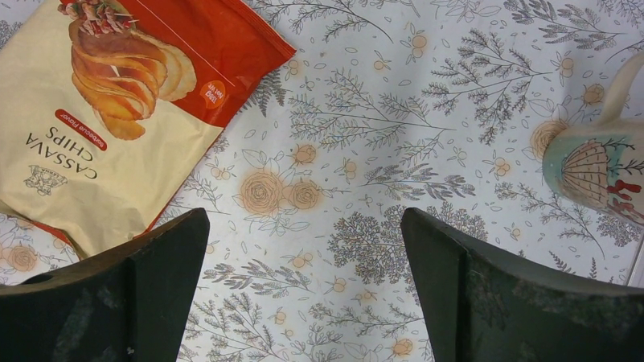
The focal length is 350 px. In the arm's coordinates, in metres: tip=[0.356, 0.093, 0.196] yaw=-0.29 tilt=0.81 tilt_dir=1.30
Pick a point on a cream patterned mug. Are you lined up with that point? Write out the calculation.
Cream patterned mug: pixel (592, 160)
Where the gripper would land if lowered straight down: (310, 179)
Offset right in the picture ≈ 0.218 m
Offset up in the picture ≈ 0.018 m
Picture right, in the arm's axes = (cos(yaw), sin(yaw)) = (cos(-0.29), sin(-0.29)) = (0.958, -0.286)
Picture up, in the arm's axes = (-sin(yaw), cos(yaw)) = (0.286, 0.958)
Move = offset right · picture right + offset up · picture up = 0.218 · (0.958, -0.286) + 0.018 · (0.286, 0.958) = (0.214, -0.045) m
Goal = tip + move = (0.356, 0.093) + (0.214, -0.045) = (0.570, 0.048) m
Length of the move = √(0.214² + (-0.045)²) = 0.219 m
Lined up (within 0.02 m)? 0.219 ≥ 0.02, so no
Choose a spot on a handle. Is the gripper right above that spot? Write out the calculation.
Handle: pixel (619, 90)
Where the gripper would land if lowered straight down: (310, 179)
Offset right in the picture ≈ 0.229 m
Offset up in the picture ≈ 0.069 m
Picture right, in the arm's axes = (cos(yaw), sin(yaw)) = (cos(-0.29), sin(-0.29)) = (0.958, -0.286)
Picture up, in the arm's axes = (-sin(yaw), cos(yaw)) = (0.286, 0.958)
Move = offset right · picture right + offset up · picture up = 0.229 · (0.958, -0.286) + 0.069 · (0.286, 0.958) = (0.239, 0.001) m
Goal = tip + move = (0.356, 0.093) + (0.239, 0.001) = (0.595, 0.094) m
Length of the move = √(0.239² + 0.001²) = 0.239 m
Lined up (within 0.02 m)? 0.239 ≥ 0.02, so no
